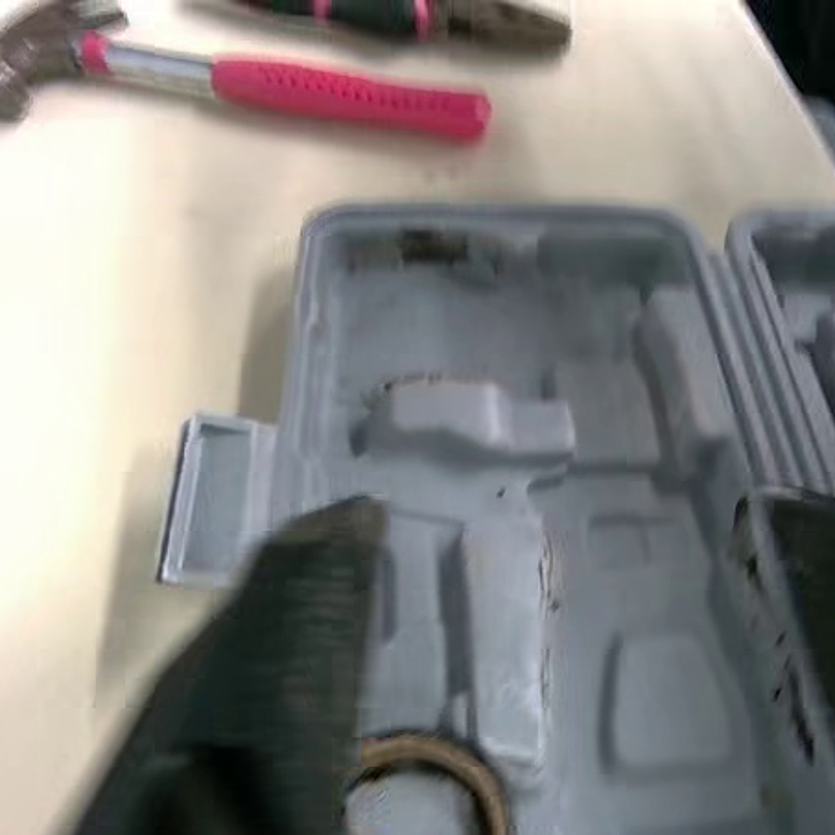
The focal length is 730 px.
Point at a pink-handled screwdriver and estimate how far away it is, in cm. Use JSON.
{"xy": [52, 41], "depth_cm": 25.5}
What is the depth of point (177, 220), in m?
0.225
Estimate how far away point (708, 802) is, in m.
0.140
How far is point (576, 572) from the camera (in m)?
0.163
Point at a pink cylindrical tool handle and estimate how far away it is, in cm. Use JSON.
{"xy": [297, 91], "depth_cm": 24.9}
